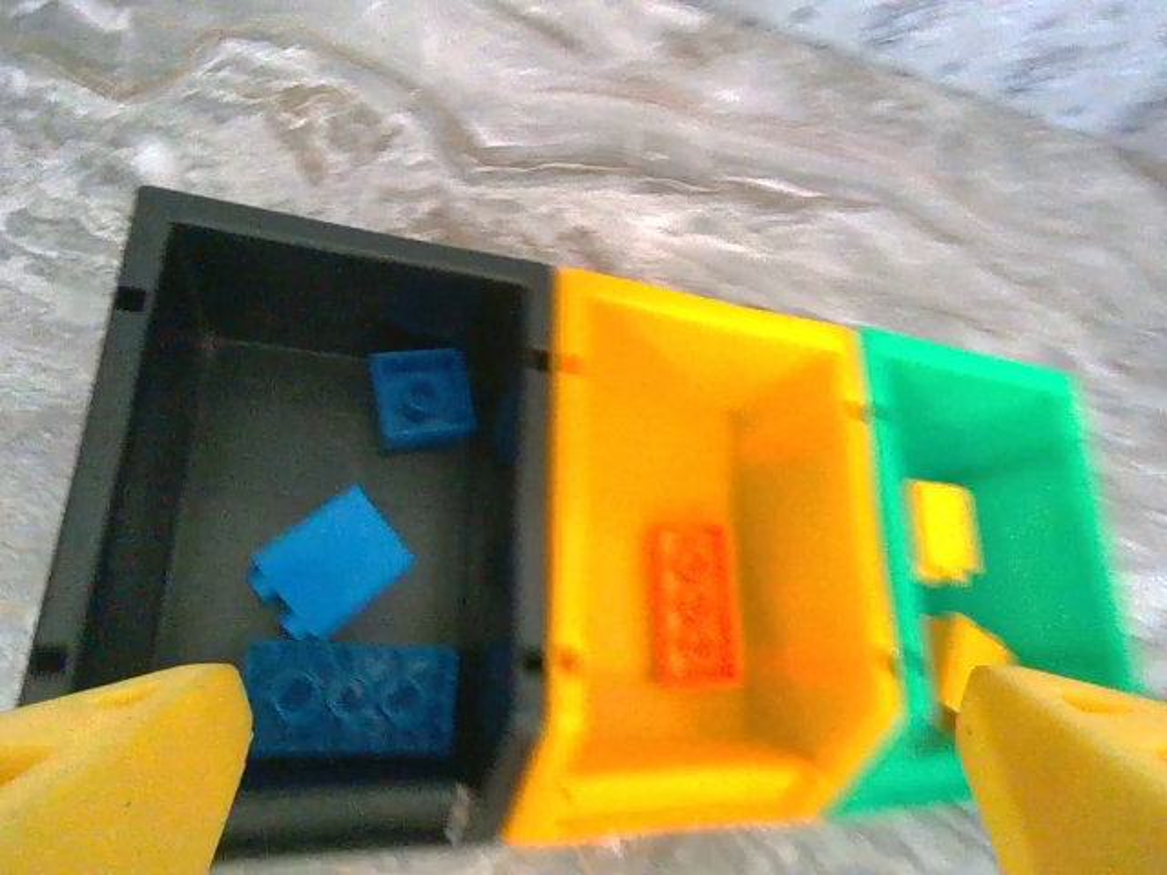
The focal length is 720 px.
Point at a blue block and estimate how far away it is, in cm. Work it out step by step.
Location: (325, 700)
Endpoints: (351, 644), (351, 753)
Apparent size = 753 − 644 = 109 px
Real size ≈ 3.3 cm
Depth = focal length × real size ÷ apparent size = 720 × 3.3 ÷ 109 = 21.8 cm
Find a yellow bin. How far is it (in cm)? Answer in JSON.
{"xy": [706, 411], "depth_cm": 32.4}
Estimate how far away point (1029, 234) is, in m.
0.464
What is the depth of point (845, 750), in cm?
24.1
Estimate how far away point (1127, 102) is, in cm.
49.4
